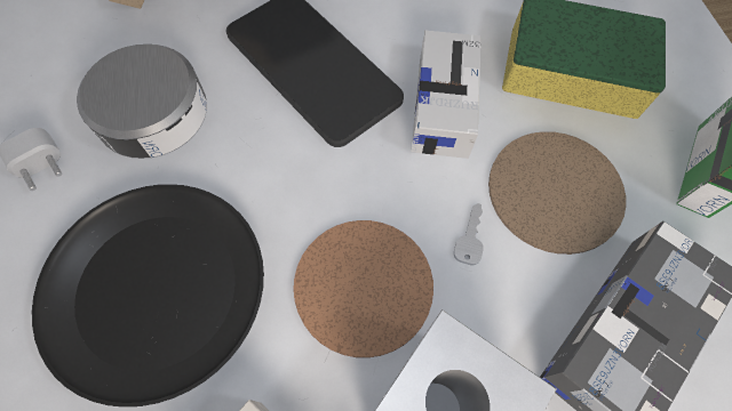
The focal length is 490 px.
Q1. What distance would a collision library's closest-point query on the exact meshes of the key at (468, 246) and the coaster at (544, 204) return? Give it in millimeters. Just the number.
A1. 9

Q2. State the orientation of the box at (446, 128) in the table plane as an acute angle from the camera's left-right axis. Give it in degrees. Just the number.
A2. 83

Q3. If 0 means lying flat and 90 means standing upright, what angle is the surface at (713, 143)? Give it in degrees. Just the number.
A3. 90

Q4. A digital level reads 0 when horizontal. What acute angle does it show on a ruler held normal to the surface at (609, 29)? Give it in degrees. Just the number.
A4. 90

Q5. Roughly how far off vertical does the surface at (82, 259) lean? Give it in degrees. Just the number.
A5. 70

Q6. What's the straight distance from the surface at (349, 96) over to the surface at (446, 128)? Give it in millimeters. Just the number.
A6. 87

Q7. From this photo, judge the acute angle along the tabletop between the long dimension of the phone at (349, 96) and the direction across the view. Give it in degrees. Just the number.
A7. 50

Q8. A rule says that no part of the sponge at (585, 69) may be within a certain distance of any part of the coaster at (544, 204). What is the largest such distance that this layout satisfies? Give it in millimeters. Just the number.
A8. 29

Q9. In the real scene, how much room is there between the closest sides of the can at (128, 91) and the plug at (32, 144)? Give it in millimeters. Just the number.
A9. 28

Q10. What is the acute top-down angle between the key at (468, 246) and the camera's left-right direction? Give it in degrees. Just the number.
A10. 73

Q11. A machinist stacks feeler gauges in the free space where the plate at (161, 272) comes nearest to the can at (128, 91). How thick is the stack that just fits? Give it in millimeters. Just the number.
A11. 28

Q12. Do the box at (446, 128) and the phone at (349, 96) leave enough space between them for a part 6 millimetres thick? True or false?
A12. true

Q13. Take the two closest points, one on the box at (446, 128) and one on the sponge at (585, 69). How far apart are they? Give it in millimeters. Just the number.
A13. 24

